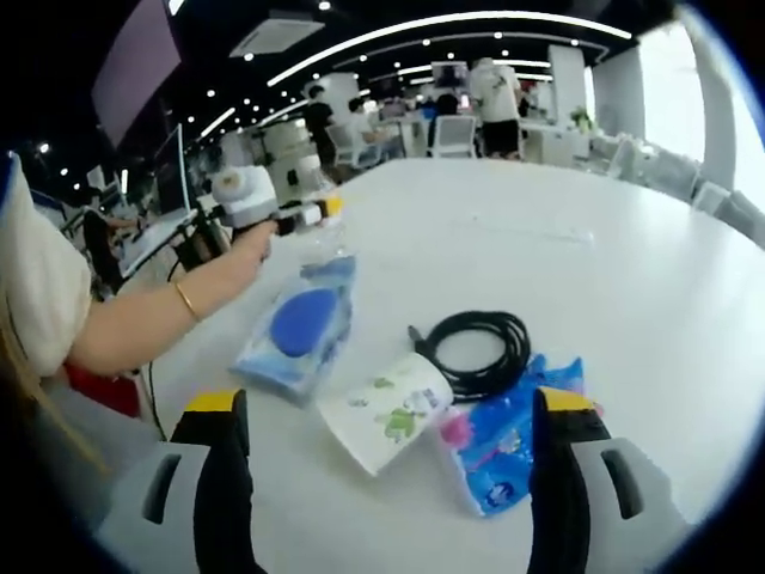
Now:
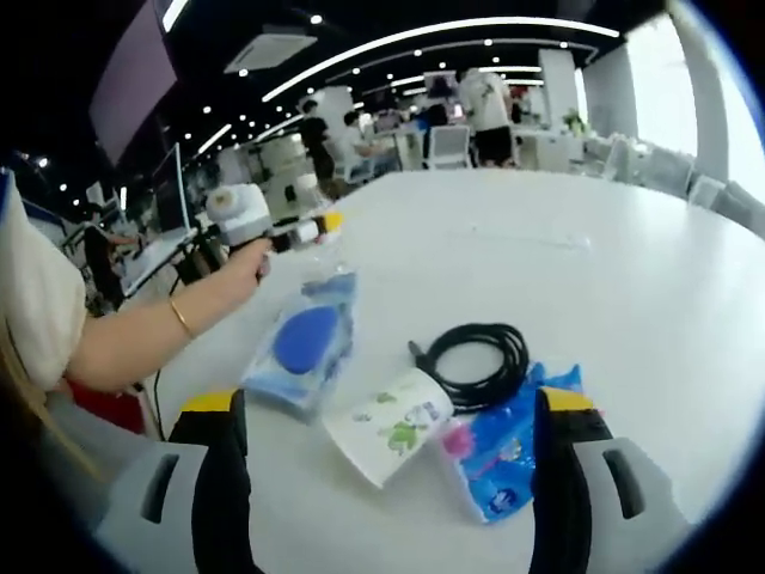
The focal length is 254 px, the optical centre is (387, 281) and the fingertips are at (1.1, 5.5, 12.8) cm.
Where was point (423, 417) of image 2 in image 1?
[421, 404]
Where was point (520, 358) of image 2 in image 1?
[522, 348]
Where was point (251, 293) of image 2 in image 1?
[255, 276]
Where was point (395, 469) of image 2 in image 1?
[391, 457]
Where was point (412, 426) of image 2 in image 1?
[411, 413]
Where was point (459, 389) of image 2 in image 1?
[459, 377]
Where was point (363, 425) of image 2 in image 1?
[360, 410]
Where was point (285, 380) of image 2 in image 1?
[280, 363]
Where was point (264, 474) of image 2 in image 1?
[259, 460]
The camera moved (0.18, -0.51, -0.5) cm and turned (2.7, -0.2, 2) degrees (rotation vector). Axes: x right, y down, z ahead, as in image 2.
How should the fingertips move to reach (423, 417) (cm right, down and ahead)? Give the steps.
Same point in image 1: (421, 404)
Lens distortion: too large to triangulate
Estimated depth ≈ 15.1 cm
Right of the camera ≈ 2.3 cm
Down from the camera ≈ 9.1 cm
Offset = (right, down, depth) − fingertips = (2.3, 9.1, 15.1) − (1.1, 5.5, 12.8) = (1.2, 3.6, 2.3) cm
Between the fingers? no
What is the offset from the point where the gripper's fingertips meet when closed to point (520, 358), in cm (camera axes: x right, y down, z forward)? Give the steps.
Same point in image 1: (522, 348)
Lens distortion: too large to triangulate
Estimated depth ≈ 21.0 cm
Right of the camera ≈ 12.6 cm
Down from the camera ≈ 7.2 cm
Offset = (right, down, depth) − fingertips = (12.6, 7.2, 21.0) − (1.1, 5.5, 12.8) = (11.5, 1.7, 8.2) cm
Between the fingers? no
